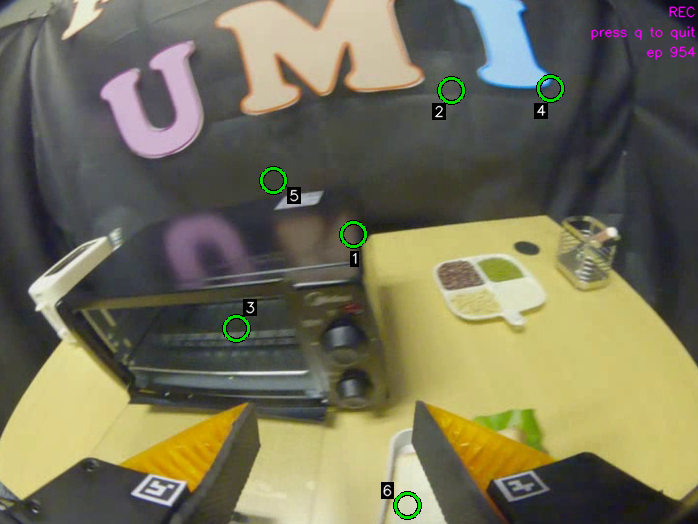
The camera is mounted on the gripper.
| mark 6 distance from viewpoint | 20.6 centimeters. |
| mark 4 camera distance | 52.0 centimeters. |
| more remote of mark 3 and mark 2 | Mark 2. |
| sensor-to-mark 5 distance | 70.8 centimeters. |
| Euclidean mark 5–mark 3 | 43.2 centimeters. |
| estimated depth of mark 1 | 28.6 centimeters. |
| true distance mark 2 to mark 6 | 77.6 centimeters. |
